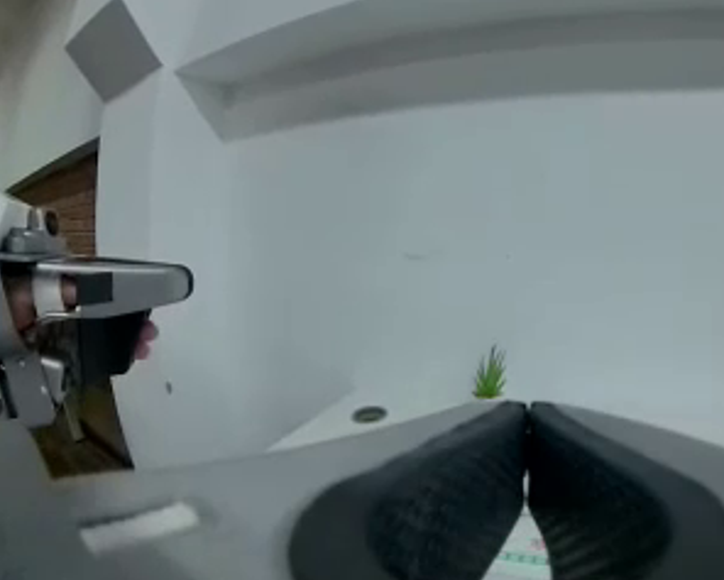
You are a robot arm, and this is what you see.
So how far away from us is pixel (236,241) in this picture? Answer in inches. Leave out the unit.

40.1

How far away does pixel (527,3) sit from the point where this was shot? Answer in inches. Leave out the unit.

18.3

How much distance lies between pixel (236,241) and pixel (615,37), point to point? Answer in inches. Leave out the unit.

38.9

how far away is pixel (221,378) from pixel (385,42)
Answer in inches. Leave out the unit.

36.9

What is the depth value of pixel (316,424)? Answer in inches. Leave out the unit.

28.3

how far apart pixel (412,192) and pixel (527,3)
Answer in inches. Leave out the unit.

16.1

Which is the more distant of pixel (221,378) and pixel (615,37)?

pixel (221,378)

